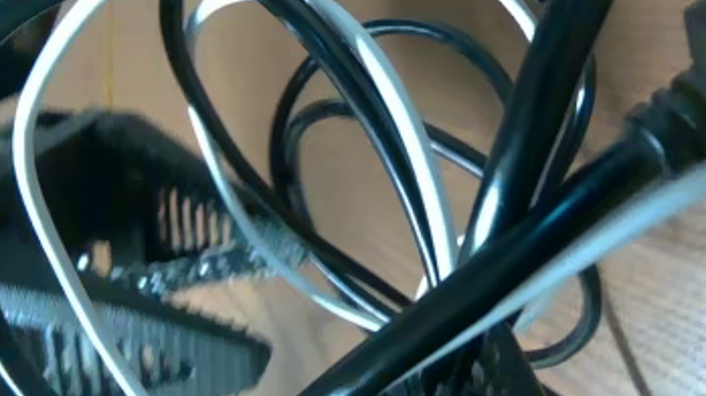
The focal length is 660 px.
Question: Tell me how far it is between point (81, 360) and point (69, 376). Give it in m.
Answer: 0.005 m

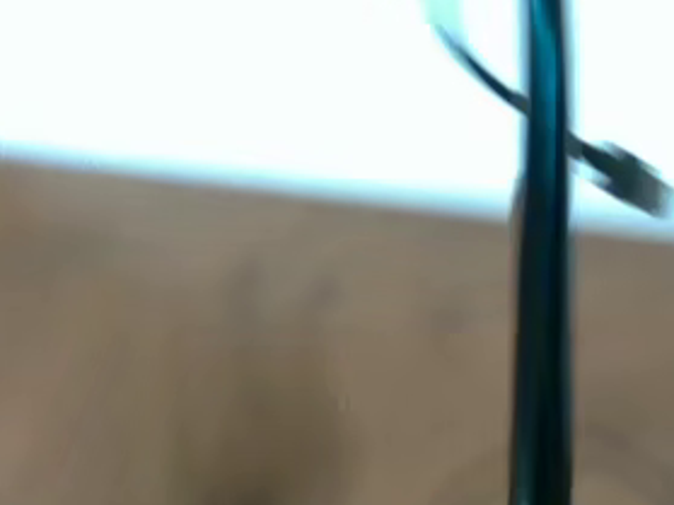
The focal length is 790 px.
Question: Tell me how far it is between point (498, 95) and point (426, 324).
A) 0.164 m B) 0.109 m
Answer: A

